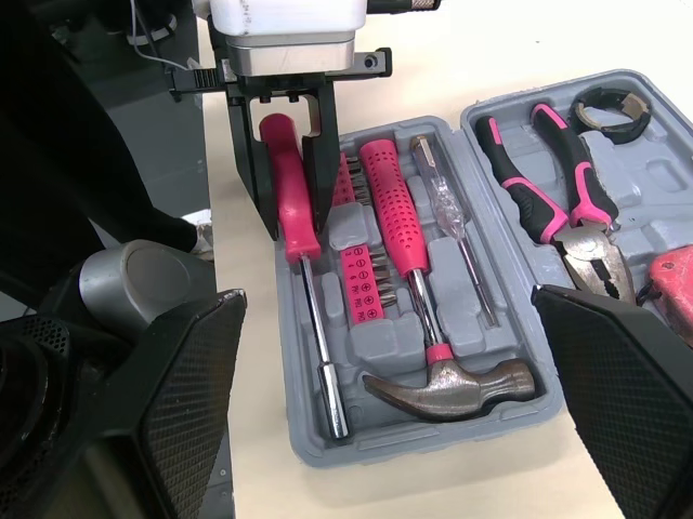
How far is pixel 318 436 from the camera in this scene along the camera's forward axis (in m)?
0.186

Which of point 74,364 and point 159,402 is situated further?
point 74,364

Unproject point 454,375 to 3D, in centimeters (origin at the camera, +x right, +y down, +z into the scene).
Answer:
(4.7, 5.2, 19.1)

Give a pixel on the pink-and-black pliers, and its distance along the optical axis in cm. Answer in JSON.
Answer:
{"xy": [583, 231], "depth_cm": 21.8}

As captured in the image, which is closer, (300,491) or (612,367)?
(612,367)

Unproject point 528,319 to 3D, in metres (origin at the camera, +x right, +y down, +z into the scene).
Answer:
(0.083, 0.028, 0.197)

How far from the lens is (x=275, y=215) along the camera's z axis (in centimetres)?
21.6

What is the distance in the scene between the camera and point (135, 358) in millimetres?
65

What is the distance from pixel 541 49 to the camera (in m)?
0.330

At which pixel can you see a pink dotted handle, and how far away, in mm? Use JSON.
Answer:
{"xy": [394, 205], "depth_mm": 242}

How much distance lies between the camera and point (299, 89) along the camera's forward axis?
19.4 cm

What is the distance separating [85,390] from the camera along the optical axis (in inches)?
10.32

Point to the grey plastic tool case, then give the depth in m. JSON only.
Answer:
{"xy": [671, 184], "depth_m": 0.232}

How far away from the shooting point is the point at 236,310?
0.094m

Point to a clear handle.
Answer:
(445, 201)

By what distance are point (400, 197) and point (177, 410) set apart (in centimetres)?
19.9

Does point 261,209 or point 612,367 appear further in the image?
point 261,209

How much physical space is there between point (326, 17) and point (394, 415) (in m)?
0.158

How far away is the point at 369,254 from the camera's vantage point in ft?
0.763

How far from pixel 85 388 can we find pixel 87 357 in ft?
0.076

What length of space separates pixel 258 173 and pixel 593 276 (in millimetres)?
168
